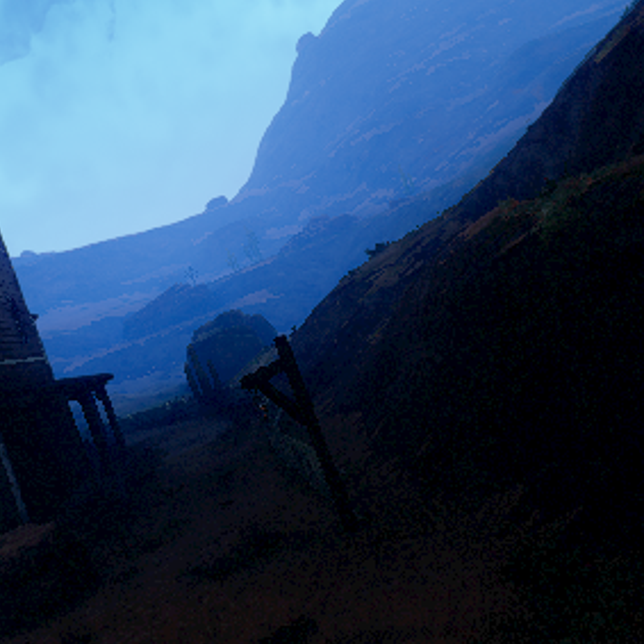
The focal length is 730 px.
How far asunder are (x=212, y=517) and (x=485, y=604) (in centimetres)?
862

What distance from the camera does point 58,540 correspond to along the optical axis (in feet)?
42.3

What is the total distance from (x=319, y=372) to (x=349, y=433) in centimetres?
1183

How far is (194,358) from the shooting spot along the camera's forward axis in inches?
1290

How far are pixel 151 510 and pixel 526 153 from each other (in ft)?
61.4

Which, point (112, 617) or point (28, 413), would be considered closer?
point (112, 617)

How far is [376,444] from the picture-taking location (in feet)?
49.0

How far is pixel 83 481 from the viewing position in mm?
20735

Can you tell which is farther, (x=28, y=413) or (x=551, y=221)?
(x=28, y=413)

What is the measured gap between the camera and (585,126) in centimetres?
1883

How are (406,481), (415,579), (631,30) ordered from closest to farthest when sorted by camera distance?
(415,579) → (406,481) → (631,30)

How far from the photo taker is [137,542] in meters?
15.3

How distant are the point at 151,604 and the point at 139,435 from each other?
25097 mm

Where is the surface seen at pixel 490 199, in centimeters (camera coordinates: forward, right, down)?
(3029, 626, -483)

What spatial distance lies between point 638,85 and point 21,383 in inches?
675

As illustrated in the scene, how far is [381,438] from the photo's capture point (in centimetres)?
1488

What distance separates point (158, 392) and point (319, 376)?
4270cm

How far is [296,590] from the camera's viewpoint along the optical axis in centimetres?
950

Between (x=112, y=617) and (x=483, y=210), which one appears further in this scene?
(x=483, y=210)

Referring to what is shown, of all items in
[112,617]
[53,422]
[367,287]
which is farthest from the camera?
[367,287]

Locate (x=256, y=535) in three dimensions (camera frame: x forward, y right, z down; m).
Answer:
(12.22, -1.18, 3.56)

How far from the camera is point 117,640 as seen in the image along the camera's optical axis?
33.5 feet

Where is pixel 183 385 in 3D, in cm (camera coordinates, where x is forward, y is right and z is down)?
(6762, -1339, 607)
